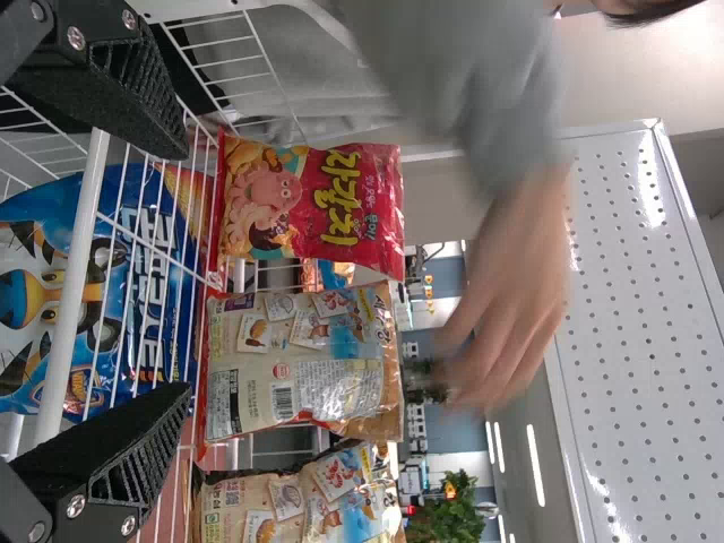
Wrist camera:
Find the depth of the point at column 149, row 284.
17.6 inches
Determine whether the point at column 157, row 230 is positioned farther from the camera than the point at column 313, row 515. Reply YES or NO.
YES
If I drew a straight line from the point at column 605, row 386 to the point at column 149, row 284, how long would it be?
18.6 inches
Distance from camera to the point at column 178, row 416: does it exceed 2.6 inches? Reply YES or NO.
YES
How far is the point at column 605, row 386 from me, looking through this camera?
17.6 inches
